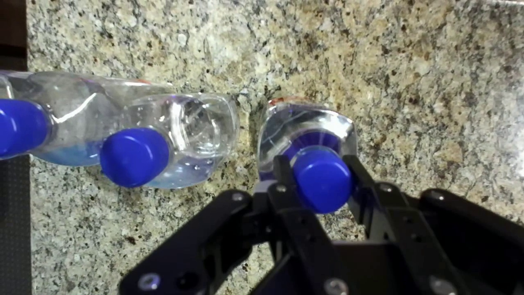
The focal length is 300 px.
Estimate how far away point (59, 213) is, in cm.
36.2
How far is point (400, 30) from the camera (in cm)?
29.6
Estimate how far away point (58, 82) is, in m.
0.19
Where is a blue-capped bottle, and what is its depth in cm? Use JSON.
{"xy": [308, 133], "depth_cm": 18.4}
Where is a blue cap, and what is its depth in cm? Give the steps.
Location: (135, 148)
Endpoints: (131, 128), (138, 186)
Apparent size = sqrt((138 - 131)^2 + (186 - 128)^2) = 58 px
True size ≈ 2.9 cm
Depth = focal length * true size / apparent size = 300 * 2.9 / 58 = 15.0 cm
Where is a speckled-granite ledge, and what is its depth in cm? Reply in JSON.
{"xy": [410, 62], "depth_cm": 30.1}
